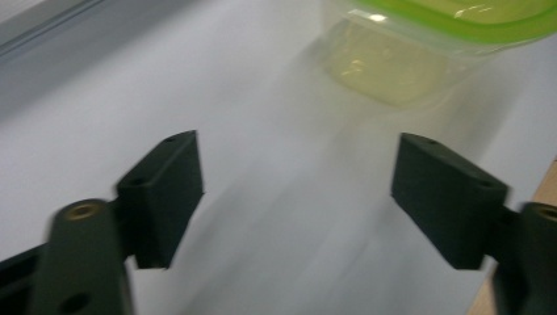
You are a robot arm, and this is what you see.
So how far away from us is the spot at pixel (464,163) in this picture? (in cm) 7.9 cm
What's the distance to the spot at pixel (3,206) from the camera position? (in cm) 12.3 cm
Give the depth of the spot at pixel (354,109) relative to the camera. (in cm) 15.0 cm
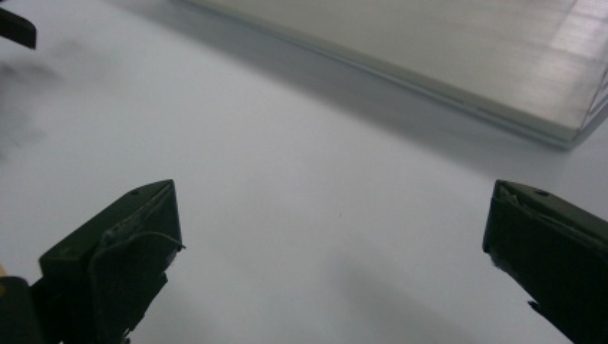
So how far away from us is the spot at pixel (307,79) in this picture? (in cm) 24.0 cm
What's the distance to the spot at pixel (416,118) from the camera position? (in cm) 20.6 cm
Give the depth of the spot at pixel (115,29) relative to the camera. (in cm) 31.8 cm
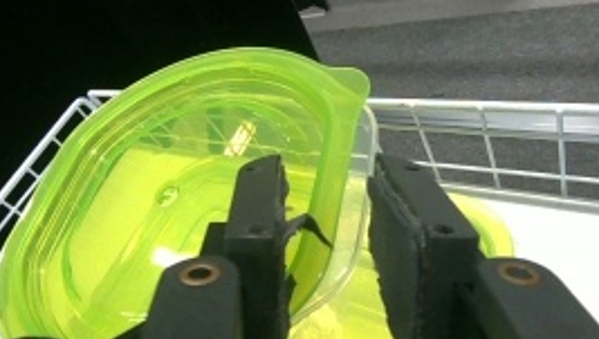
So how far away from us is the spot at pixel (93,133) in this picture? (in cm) 19.2 cm
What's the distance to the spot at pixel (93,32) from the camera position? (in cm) 123.1 cm
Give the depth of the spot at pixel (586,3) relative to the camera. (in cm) 139.8 cm
